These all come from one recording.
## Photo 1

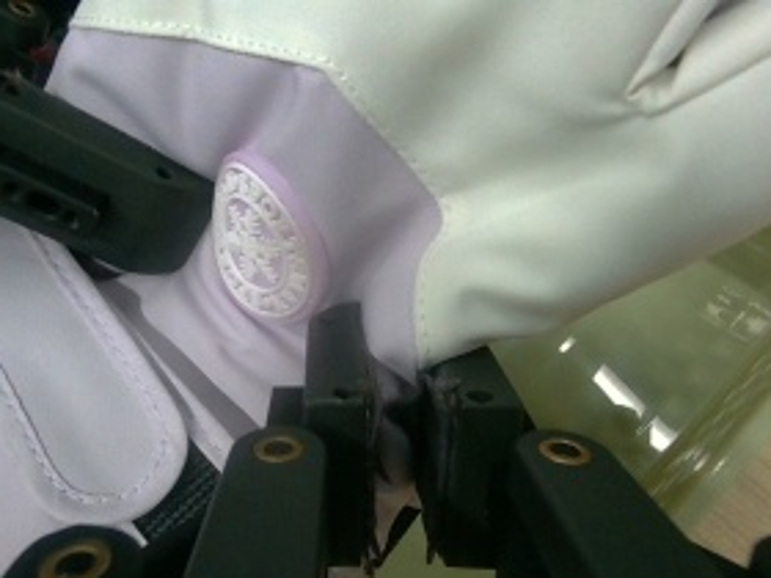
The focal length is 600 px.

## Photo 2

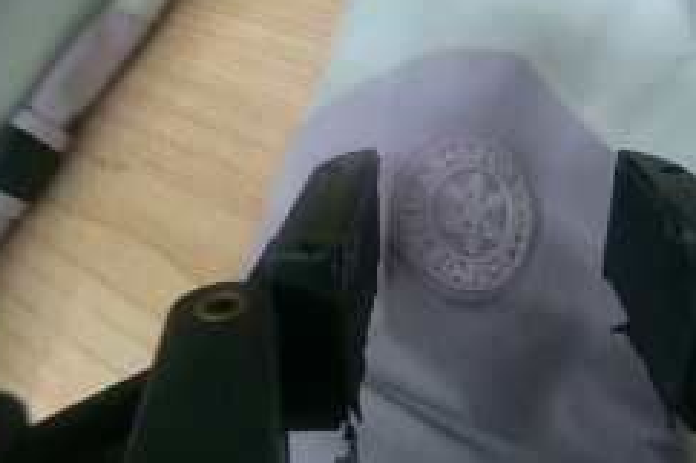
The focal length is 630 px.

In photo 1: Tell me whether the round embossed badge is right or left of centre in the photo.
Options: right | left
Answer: left
